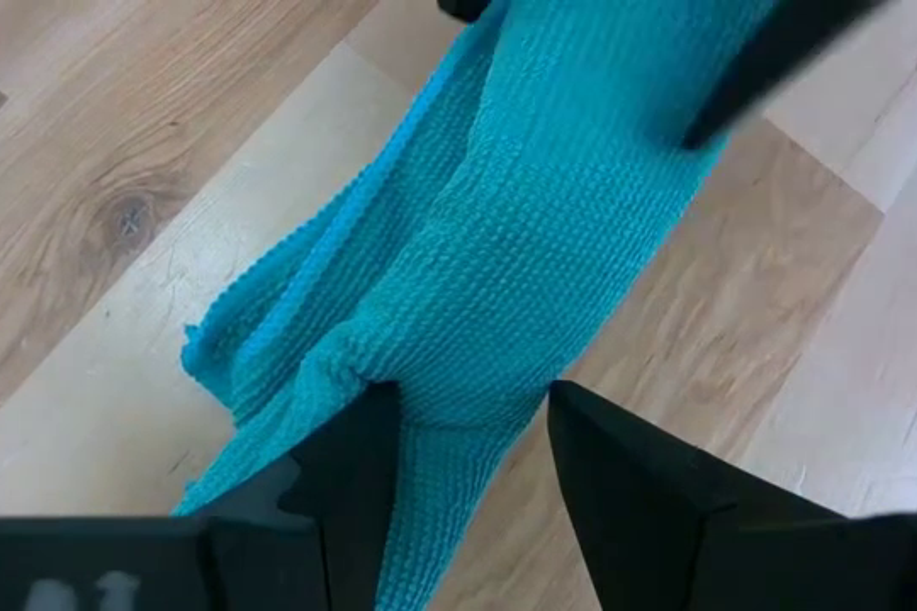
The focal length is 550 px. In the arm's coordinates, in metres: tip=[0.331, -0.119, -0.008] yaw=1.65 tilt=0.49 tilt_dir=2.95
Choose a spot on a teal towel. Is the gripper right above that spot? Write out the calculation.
Teal towel: at (515, 255)
Where the gripper would land: (468, 405)
Gap right in the picture ≈ 0.003 m
Gap up in the picture ≈ 0.026 m
Picture right, in the arm's axes = (cos(yaw), sin(yaw)) = (cos(1.65), sin(1.65)) = (-0.079, 0.997)
Picture up, in the arm's axes = (-sin(yaw), cos(yaw)) = (-0.997, -0.079)
Move = gap right × picture right + gap up × picture up = 0.003 × (-0.079, 0.997) + 0.026 × (-0.997, -0.079) = (-0.026, 0.001) m
New position = tip + move = (0.331, -0.119) + (-0.026, 0.001) = (0.305, -0.118) m
Length of the move = √((-0.026)² + 0.001²) = 0.026 m
Lined up (within 0.02 m)? 0.026 ≥ 0.02, so no
